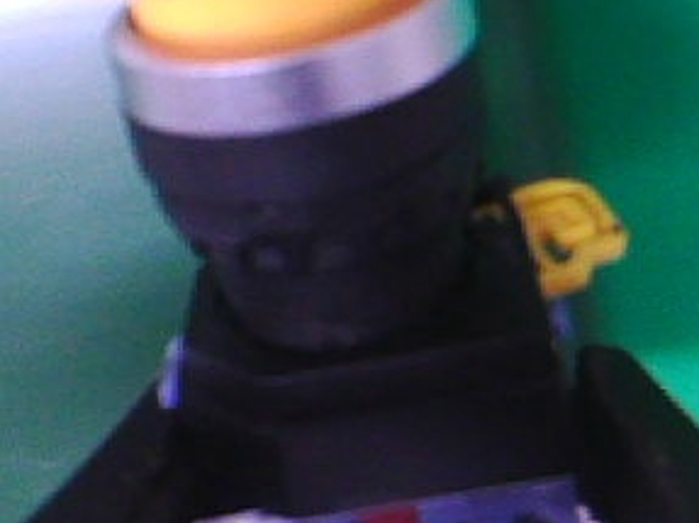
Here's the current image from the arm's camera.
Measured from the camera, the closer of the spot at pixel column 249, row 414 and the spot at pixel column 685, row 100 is the spot at pixel column 249, row 414.
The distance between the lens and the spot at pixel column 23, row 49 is 16 centimetres.
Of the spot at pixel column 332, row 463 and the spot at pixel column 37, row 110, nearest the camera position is the spot at pixel column 332, row 463.
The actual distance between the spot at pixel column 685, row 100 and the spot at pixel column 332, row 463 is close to 10 centimetres.
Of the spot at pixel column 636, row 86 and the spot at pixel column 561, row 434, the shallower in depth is the spot at pixel column 561, row 434.
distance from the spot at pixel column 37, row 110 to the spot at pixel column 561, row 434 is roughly 9 centimetres
